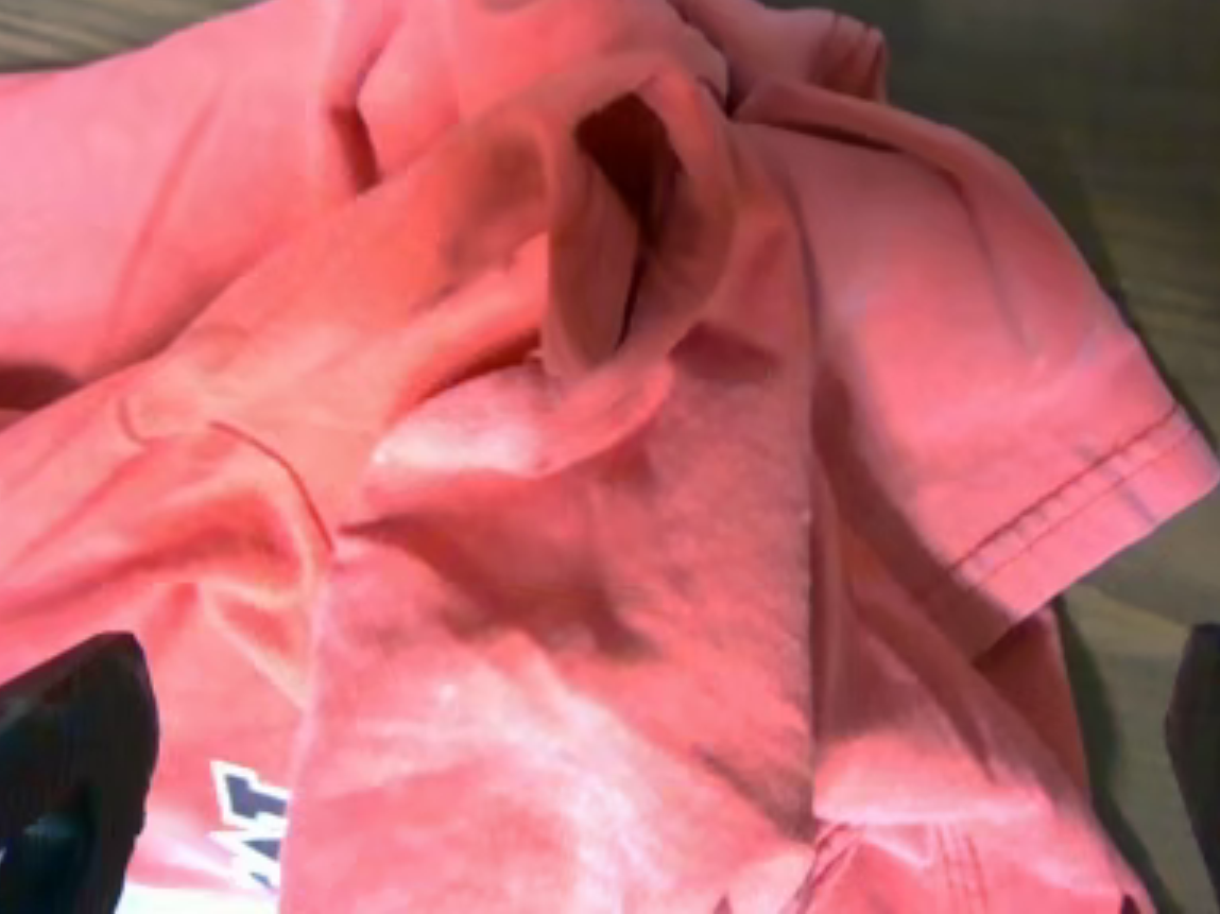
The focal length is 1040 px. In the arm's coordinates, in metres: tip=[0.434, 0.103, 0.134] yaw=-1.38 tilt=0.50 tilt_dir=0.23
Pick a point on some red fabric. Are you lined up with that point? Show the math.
Red fabric: at (425, 342)
Where the gripper would land: (663, 591)
Offset right in the image ≈ -0.043 m
Offset up in the image ≈ 0.040 m
Image right, in the arm's axes = (cos(yaw), sin(yaw)) = (cos(-1.38), sin(-1.38)) = (0.190, -0.982)
Image up, in the arm's axes = (-sin(yaw), cos(yaw)) = (0.982, 0.190)
Move = offset right × image right + offset up × image up = -0.043 × (0.190, -0.982) + 0.040 × (0.982, 0.190) = (0.031, 0.050) m
Target = tip + move = (0.434, 0.103) + (0.031, 0.050) = (0.465, 0.153) m
Distance to move = √(0.031² + 0.050²) = 0.059 m
Lined up (within 0.02 m)? 0.059 ≥ 0.02, so no
